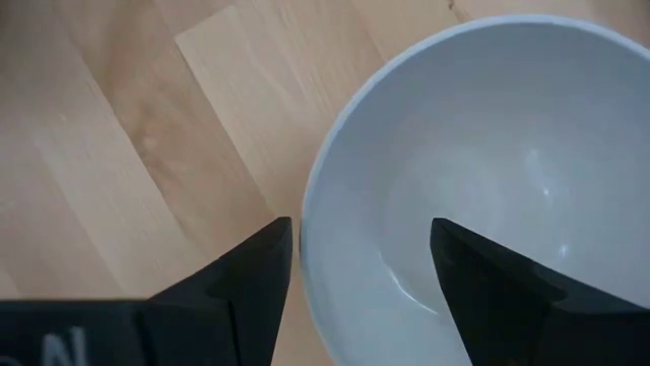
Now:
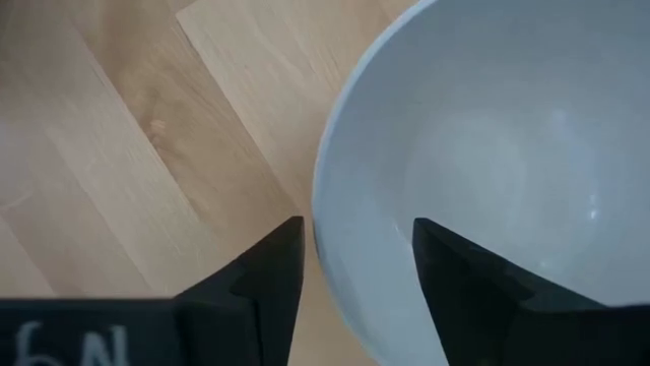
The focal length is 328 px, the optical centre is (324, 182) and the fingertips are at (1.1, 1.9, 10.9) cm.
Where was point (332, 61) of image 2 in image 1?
[324, 89]
